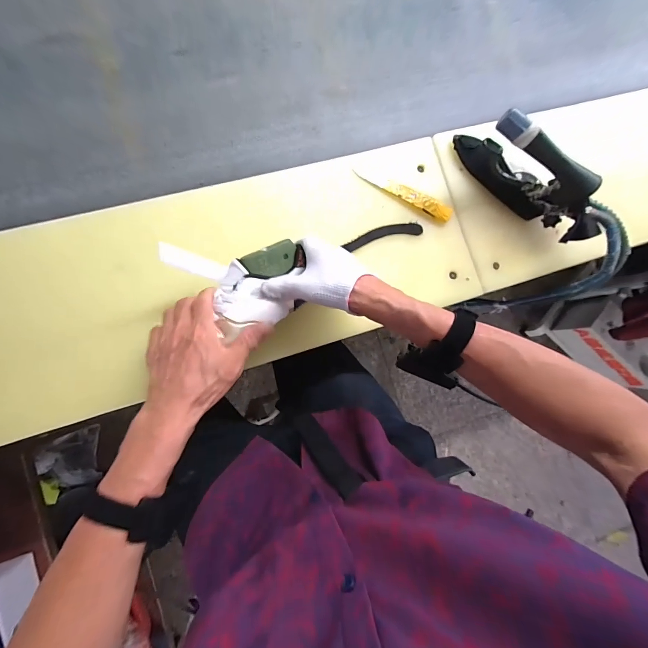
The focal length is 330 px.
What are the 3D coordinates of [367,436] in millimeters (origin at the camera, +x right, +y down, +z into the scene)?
(57, 150, 436)

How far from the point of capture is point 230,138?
53.1 cm

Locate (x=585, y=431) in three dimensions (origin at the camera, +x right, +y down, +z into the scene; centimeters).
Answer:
(22.1, 9.1, 27.7)

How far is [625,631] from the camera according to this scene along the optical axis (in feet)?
0.523

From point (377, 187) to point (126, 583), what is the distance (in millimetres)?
543

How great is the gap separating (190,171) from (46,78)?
0.241 meters

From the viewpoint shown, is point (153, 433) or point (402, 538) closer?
point (402, 538)

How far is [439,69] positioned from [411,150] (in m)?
0.210

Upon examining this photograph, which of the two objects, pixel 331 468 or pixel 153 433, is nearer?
pixel 153 433

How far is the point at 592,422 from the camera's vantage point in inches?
10.58

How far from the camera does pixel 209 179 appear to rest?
1.717 ft

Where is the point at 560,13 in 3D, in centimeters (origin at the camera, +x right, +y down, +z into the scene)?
(45.8, -59.9, 63.4)

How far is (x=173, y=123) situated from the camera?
1.689ft

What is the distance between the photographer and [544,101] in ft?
1.938

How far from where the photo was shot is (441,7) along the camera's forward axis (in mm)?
592

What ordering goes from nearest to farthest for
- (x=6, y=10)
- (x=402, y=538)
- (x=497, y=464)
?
(x=402, y=538) → (x=6, y=10) → (x=497, y=464)

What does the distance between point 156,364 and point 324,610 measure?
0.274 m

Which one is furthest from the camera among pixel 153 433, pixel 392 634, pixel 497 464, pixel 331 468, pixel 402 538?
pixel 497 464

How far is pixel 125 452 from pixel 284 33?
670mm

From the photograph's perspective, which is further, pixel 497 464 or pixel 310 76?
pixel 497 464

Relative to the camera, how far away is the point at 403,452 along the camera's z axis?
0.459 m

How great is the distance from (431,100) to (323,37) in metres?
0.215

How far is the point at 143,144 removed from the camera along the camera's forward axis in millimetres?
509
